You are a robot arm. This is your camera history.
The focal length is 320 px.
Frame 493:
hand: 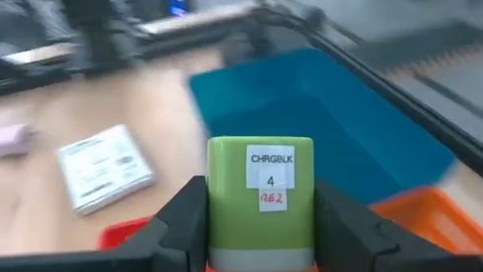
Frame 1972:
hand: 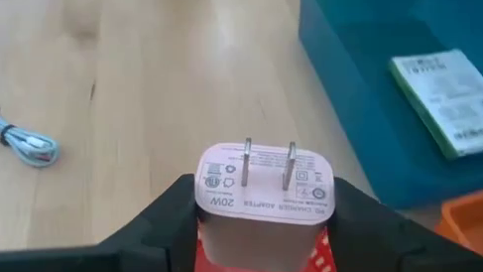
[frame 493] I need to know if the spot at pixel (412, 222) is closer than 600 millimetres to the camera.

yes

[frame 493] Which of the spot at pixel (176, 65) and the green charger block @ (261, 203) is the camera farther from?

That would be the spot at pixel (176, 65).

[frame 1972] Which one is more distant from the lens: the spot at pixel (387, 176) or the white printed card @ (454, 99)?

The white printed card @ (454, 99) lies farther out.

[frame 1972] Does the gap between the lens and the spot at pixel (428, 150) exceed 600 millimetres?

no

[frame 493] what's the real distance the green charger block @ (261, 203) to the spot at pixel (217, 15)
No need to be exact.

Just about 680 millimetres.

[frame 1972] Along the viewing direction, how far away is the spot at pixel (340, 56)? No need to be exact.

Roughly 281 millimetres from the viewpoint.

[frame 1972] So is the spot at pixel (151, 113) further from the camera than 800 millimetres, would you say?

no

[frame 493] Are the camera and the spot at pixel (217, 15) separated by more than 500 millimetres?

yes

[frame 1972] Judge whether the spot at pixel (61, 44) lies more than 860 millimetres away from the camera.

no

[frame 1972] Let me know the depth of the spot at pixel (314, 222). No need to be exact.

It's 89 millimetres away.

